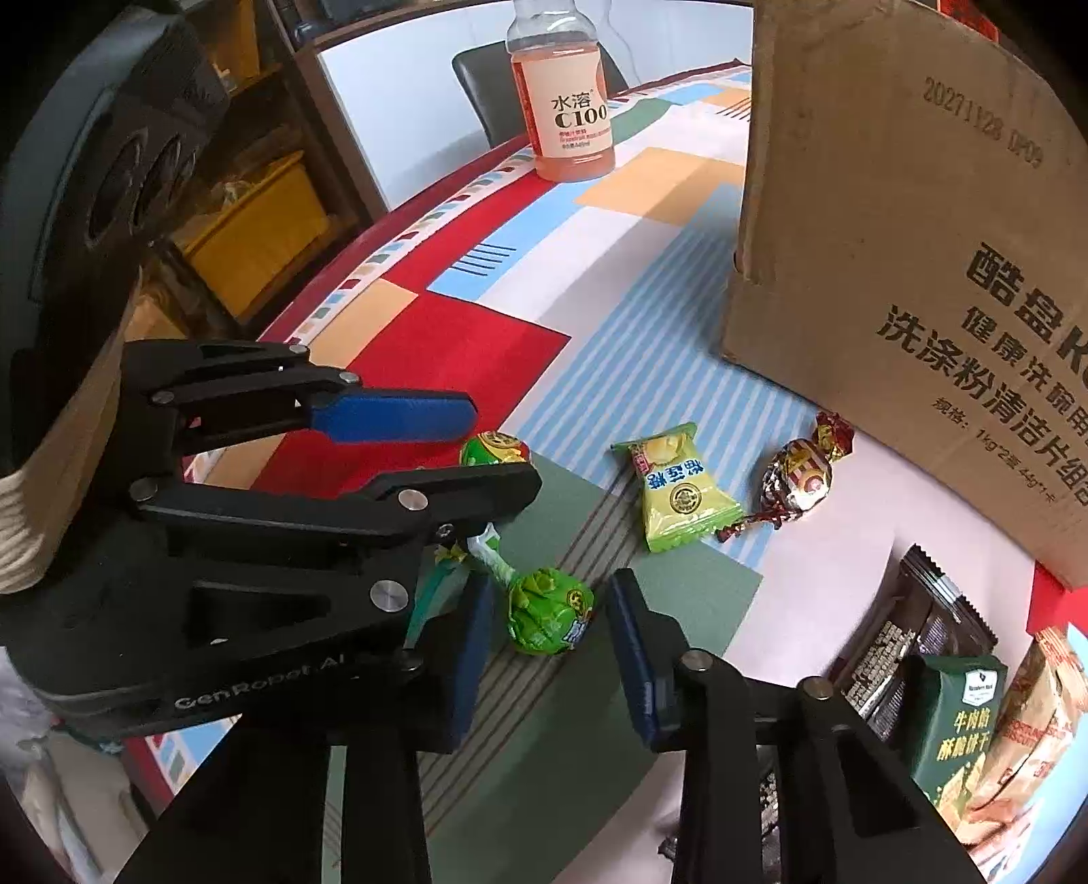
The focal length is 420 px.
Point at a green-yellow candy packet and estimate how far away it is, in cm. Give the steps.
Pixel: (685, 504)
Opposite edges: (661, 432), (698, 537)
Span in pixels = sqrt((698 - 661)**2 + (537 - 432)**2) = 111 px
Real span ~ 3.5 cm
Depth = focal length * real span / span in pixels = 420 * 3.5 / 111 = 13.2 cm
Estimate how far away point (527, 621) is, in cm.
10.6
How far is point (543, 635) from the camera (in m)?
0.104
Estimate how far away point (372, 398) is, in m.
0.118
